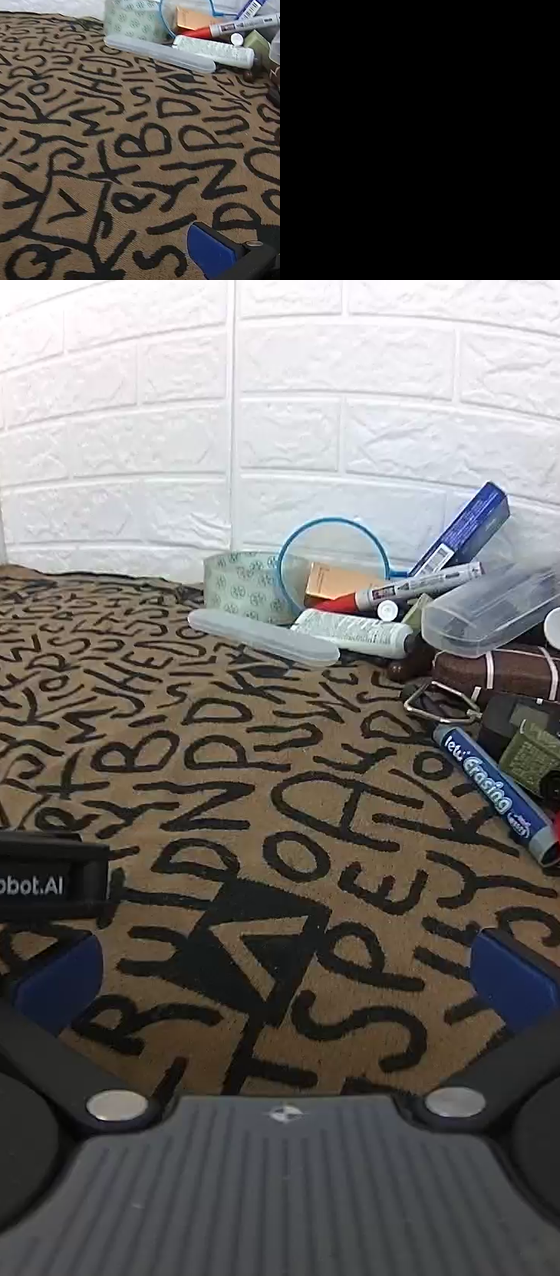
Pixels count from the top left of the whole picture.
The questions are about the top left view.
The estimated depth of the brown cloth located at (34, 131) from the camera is 23.6 cm.
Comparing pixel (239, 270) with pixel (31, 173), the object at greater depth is pixel (31, 173).
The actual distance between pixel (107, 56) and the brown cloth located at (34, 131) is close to 15.5 cm.
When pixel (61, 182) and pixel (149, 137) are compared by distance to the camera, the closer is pixel (61, 182).
